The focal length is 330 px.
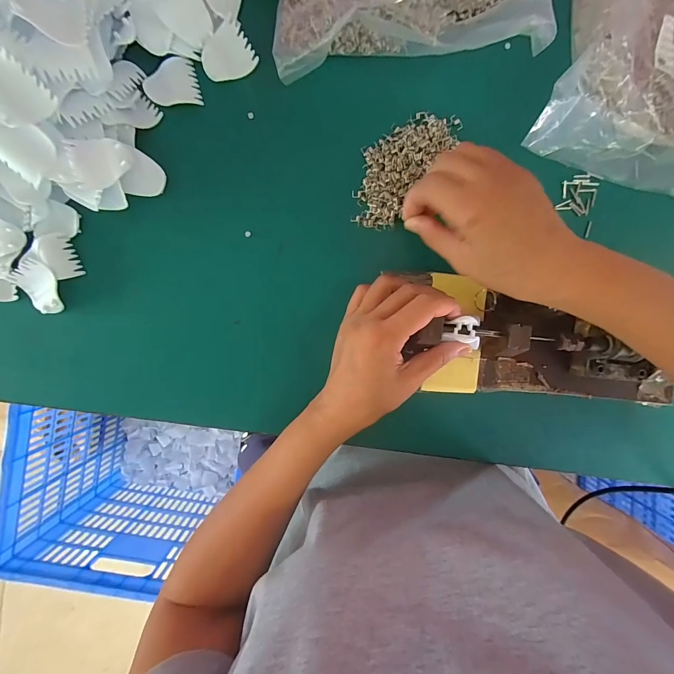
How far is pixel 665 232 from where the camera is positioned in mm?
313

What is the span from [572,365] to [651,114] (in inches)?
9.19

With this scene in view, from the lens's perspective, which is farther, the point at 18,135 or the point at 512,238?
the point at 18,135

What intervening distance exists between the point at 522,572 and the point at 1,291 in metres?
0.461

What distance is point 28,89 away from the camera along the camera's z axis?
0.258 metres

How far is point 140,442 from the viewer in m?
1.009

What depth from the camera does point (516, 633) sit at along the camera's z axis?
0.562ft

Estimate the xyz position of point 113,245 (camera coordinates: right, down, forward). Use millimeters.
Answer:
(-207, -85, 311)

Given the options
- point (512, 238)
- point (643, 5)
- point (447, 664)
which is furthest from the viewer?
point (643, 5)

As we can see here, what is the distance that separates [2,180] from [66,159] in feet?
0.187

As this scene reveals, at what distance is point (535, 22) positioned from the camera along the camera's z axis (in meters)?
0.239

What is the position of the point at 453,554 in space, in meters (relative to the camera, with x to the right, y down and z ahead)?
(0.072, 0.135, 0.208)

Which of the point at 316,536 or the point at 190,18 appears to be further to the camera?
the point at 190,18

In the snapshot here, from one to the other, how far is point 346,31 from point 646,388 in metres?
0.421

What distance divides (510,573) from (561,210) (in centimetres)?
30.7

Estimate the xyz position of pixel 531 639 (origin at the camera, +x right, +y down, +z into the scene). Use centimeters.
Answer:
(9.8, 15.1, 16.8)

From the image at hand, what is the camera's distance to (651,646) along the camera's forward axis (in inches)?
6.11

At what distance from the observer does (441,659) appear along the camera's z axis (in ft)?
0.541

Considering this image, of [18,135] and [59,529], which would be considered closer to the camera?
[18,135]

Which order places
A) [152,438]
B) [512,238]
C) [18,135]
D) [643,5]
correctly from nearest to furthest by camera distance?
[512,238]
[18,135]
[643,5]
[152,438]

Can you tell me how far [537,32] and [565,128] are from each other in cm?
8.8

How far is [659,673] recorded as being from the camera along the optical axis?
0.147m

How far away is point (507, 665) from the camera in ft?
0.520
